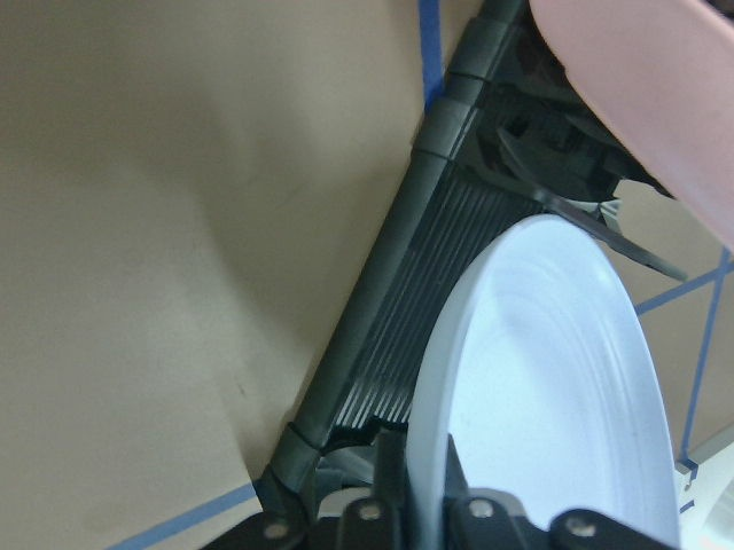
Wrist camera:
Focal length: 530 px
Report the depth value at the surface at 124,502.
Options: 225 mm | 409 mm | 741 mm
Answer:
225 mm
Please tell me the depth of the surface at 266,178 as seen from the camera.
Options: 104 mm | 205 mm
Answer:
205 mm
Determine whether the surface at 302,414 is located at a distance greater than 360 mm from the camera.
Options: No | Yes
Answer:
No
So how far is the surface at 110,280 from the surface at 302,414?
Options: 171 mm | 462 mm | 281 mm | 104 mm
Answer:
104 mm
